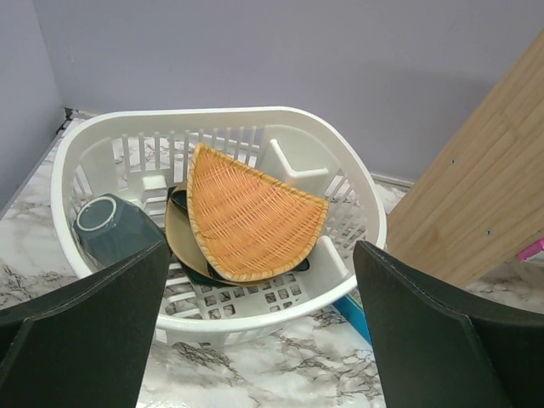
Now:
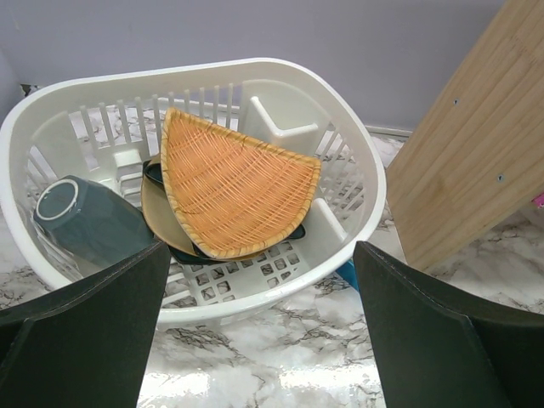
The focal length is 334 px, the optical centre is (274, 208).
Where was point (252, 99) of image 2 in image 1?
[272, 141]
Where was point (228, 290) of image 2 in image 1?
[233, 313]
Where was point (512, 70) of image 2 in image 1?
[501, 140]
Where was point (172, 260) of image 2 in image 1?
[186, 278]
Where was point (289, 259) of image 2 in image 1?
[292, 290]
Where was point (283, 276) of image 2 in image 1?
[285, 305]
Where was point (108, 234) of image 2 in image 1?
[135, 248]
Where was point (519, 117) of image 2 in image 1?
[506, 181]
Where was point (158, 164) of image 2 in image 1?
[184, 191]
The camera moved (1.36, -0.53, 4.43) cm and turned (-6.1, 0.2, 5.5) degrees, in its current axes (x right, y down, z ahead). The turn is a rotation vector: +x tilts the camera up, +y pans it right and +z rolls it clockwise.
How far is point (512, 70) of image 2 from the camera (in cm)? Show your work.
In image 1: (501, 140)
Lens distortion: small
Without the rotation = (501, 140) rotated by (6.1, -0.2, -5.5) degrees = (497, 80)
Parallax in x = 497 - 512 = -15 px
Pixels from centre = 497 - 274 = 223 px
Depth = (focal length · move right - pixels from centre · move ahead) / parallax = (334 · 1.36 - 223 · 4.43) / (-15) = (454.24 - 987.89) / (-15) = -533.65 / (-15) = 35.6 cm
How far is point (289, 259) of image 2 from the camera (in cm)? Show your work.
In image 1: (292, 290)
Lens distortion: small
Without the rotation = (292, 290) rotated by (6.1, -0.2, -5.5) degrees = (296, 251)
Parallax in y = 251 - 259 = -8 px, too small to triangulate
Depth ≈ 48.8 cm
